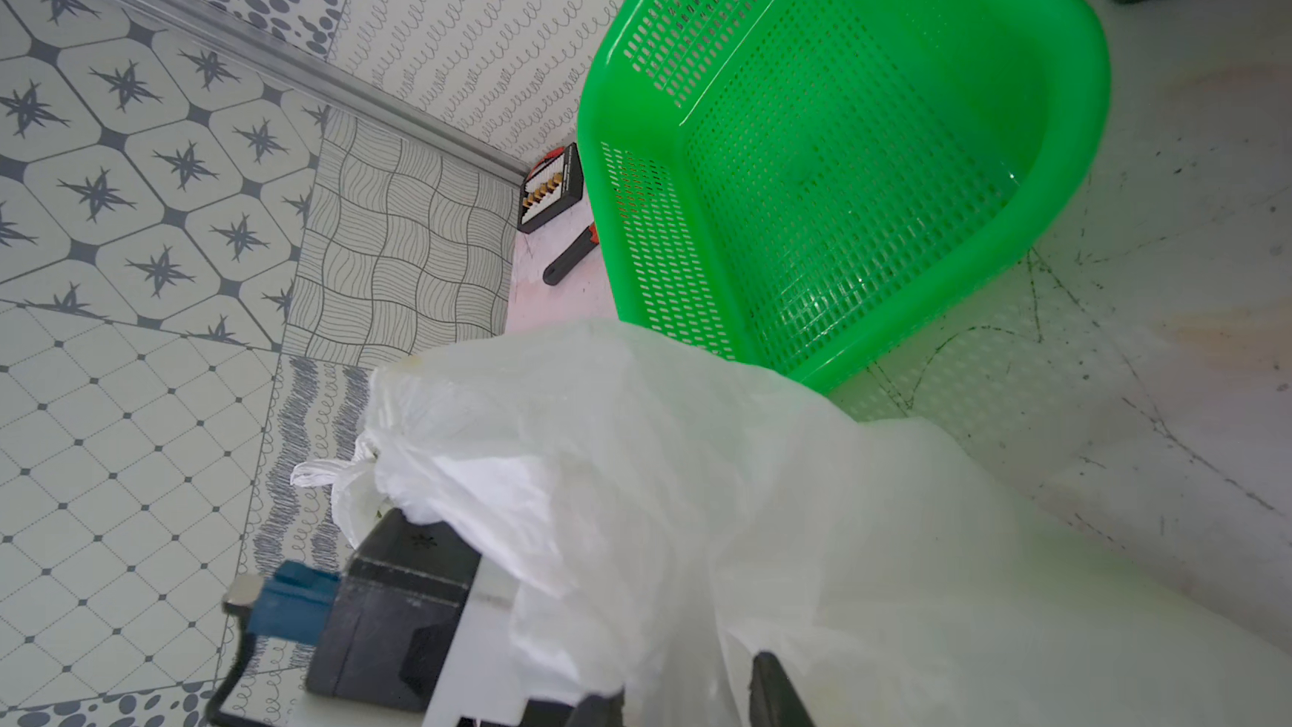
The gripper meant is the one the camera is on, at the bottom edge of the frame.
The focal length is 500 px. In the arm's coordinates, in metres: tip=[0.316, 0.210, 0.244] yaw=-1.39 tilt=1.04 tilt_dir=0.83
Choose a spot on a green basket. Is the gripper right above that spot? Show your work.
Green basket: pixel (842, 126)
Where the gripper would land: (1011, 612)
Error right in the picture ≈ -0.052 m
Error up in the picture ≈ 0.300 m
Picture right, in the arm's axes = (cos(yaw), sin(yaw)) = (cos(-1.39), sin(-1.39)) = (0.180, -0.984)
Picture up, in the arm's axes = (-sin(yaw), cos(yaw)) = (0.984, 0.180)
Move = error right · picture right + error up · picture up = -0.052 · (0.180, -0.984) + 0.300 · (0.984, 0.180) = (0.286, 0.105) m
Goal = tip + move = (0.316, 0.210) + (0.286, 0.105) = (0.602, 0.315) m
Distance to move = √(0.286² + 0.105²) = 0.305 m
Lined up (within 0.02 m)? 0.305 ≥ 0.02, so no
